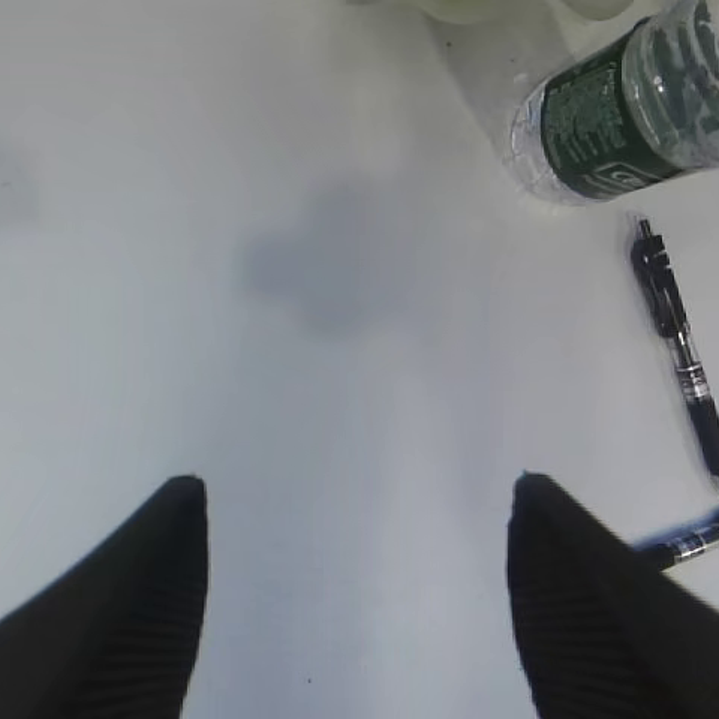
The sideways and vertical offset from the gripper's axis to the bottle at (713,83) is 11.5 centimeters to the right and 6.3 centimeters up.
Distance from the claw tips to the pen at (650,258) is estimated at 28.4 centimeters.
Projected onto the approach axis, the distance from the fingertips to the bottle at (713,83) comes to 15.2 centimeters.
